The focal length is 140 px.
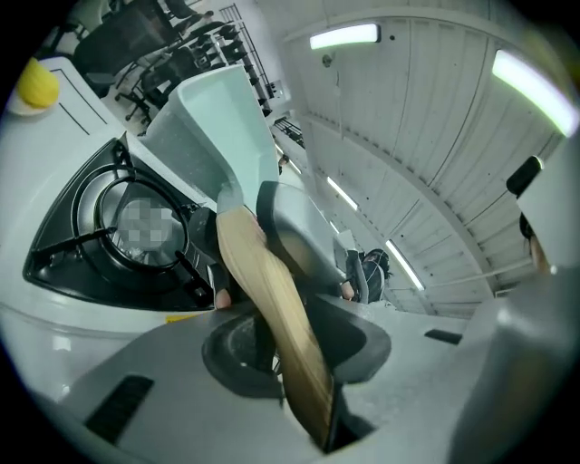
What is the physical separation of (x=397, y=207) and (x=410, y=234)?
0.576 metres

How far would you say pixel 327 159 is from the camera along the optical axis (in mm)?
3603

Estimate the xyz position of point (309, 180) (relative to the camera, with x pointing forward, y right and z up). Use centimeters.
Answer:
(491.8, 64.8, 181.9)

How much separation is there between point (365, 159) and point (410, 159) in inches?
37.96

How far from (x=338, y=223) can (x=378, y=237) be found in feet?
5.925

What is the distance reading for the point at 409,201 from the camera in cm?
182.5

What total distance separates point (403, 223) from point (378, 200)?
0.716 meters

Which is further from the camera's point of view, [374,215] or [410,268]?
[374,215]

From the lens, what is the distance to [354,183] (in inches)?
122.49

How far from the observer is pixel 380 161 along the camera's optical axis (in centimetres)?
178.0

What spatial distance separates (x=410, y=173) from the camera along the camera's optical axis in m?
1.497

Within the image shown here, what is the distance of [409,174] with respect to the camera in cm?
149.7

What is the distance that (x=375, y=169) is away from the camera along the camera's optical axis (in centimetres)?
218.5

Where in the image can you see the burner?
[137, 227]

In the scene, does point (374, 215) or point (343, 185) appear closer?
point (374, 215)

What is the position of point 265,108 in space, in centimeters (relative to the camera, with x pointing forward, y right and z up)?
(217.3, -51.8, 241.5)

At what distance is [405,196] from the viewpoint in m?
1.849

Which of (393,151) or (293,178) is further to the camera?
(293,178)
